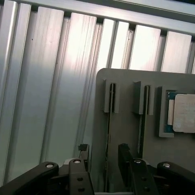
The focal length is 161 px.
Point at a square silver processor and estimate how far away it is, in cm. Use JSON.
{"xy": [190, 113], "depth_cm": 17.7}
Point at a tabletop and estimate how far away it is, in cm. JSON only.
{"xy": [47, 81], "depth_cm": 19.3}
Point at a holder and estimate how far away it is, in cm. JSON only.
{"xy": [126, 122], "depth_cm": 18.8}
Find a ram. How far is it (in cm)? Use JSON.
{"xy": [108, 130], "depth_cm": 17.7}
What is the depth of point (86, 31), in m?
0.194
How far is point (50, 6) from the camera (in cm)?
19.0
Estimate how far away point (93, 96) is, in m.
0.195
